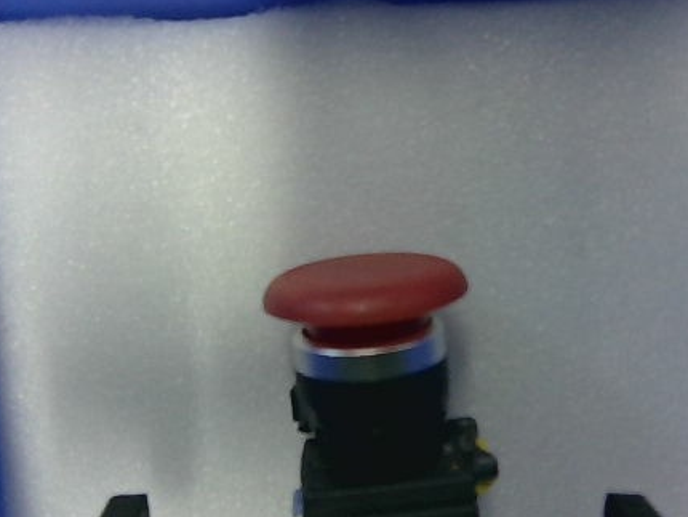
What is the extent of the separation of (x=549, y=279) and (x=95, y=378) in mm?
101

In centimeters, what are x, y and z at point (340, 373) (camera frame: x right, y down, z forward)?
(-0.1, 2.1, 13.4)

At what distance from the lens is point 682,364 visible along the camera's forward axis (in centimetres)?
16.4

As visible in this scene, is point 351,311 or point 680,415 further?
point 680,415

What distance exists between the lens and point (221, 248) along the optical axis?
6.29 inches

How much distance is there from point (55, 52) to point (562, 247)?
0.380 ft

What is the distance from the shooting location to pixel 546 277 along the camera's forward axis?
0.162 metres

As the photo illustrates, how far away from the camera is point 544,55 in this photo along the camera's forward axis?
15.6 centimetres

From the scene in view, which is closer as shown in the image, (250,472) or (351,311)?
(351,311)

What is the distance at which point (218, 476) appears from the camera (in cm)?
16.6

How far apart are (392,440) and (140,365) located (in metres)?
0.060

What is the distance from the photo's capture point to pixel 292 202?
0.159 metres

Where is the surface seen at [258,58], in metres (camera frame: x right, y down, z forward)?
(-0.018, -0.042, 0.156)

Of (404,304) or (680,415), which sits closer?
(404,304)

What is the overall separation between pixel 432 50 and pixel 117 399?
102 millimetres

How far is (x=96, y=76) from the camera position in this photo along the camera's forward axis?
155 millimetres

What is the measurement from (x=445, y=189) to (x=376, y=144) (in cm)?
1.8

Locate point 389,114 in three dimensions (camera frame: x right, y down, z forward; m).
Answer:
(0.010, -0.031, 0.157)

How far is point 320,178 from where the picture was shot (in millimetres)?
159

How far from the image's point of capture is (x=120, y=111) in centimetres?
15.6
